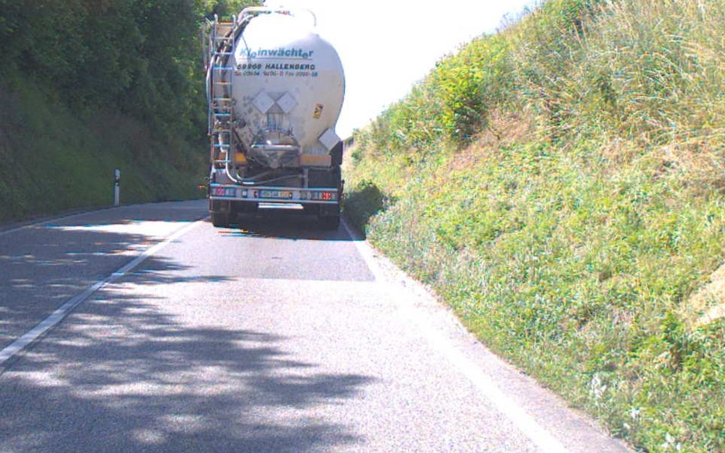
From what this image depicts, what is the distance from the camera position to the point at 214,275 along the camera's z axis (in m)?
14.1

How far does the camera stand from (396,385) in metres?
7.80

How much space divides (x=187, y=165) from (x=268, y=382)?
59.5m

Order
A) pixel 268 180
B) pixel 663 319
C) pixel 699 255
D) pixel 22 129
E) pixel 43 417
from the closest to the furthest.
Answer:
1. pixel 43 417
2. pixel 663 319
3. pixel 699 255
4. pixel 268 180
5. pixel 22 129

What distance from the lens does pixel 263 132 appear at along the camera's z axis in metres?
20.8

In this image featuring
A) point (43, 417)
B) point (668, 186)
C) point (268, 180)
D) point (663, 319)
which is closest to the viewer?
point (43, 417)

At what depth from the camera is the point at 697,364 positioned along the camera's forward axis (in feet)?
24.1

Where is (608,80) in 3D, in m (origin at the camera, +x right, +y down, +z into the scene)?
(2.39, -1.36, 11.96)

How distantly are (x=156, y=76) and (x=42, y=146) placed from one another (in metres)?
24.2

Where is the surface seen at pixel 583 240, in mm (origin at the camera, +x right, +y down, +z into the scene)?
(1884, 109, 10555)

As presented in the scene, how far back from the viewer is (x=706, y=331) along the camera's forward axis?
7.65 metres

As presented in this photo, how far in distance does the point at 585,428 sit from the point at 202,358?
9.69 ft

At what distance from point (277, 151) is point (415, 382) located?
13218 mm

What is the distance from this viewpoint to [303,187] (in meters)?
21.0

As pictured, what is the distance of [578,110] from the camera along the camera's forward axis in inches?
529

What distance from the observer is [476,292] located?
1072 centimetres

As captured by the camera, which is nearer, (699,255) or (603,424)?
(603,424)

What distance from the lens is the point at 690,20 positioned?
38.2 feet

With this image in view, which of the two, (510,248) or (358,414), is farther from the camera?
(510,248)

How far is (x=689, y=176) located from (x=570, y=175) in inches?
85.3

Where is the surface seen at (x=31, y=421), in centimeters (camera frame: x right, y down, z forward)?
(-179, 100, 650)

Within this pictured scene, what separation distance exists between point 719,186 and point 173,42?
43163mm
